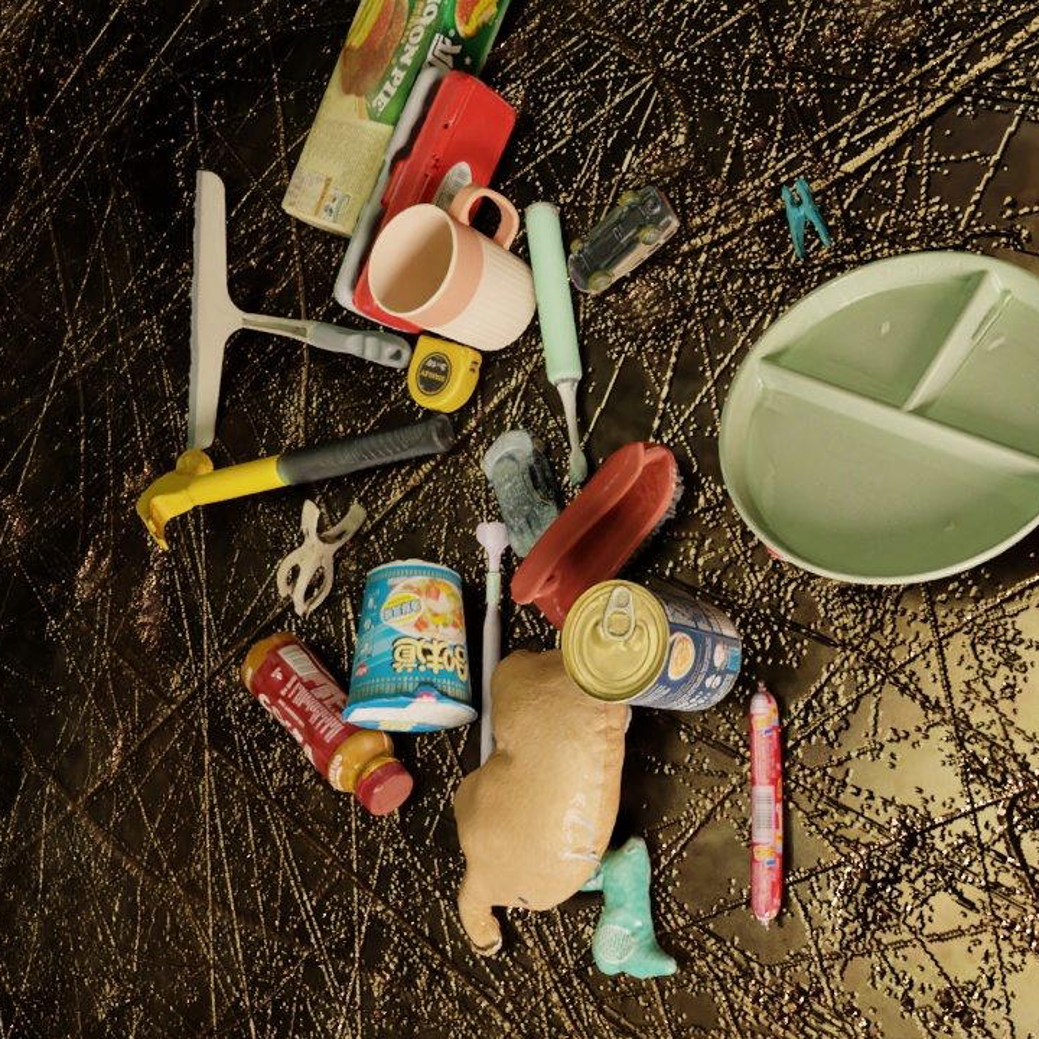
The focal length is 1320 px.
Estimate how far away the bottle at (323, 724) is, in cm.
102.7
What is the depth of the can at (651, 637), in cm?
85.0
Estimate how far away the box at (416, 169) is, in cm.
104.5
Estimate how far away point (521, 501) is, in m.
0.963
